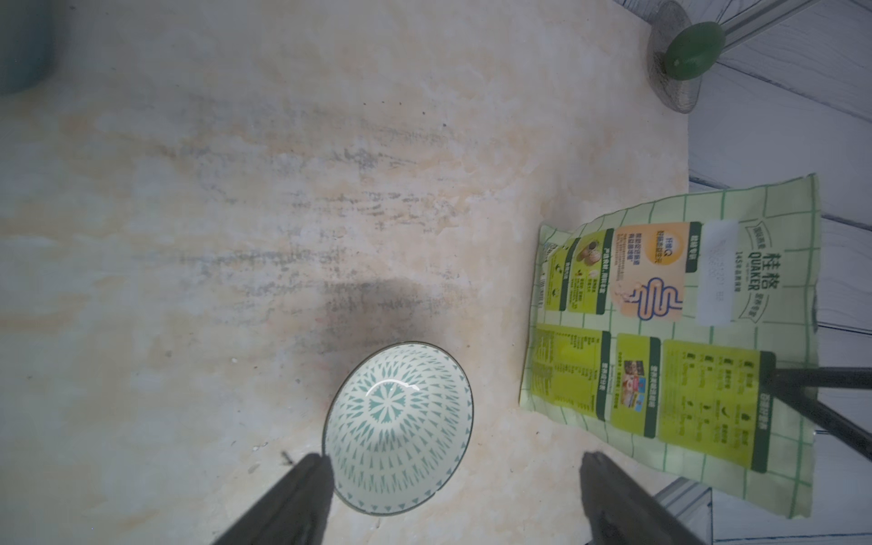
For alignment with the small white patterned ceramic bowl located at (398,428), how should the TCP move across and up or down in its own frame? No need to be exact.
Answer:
Left: 4 centimeters, down: 14 centimeters
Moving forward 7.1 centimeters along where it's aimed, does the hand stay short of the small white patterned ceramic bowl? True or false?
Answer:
True
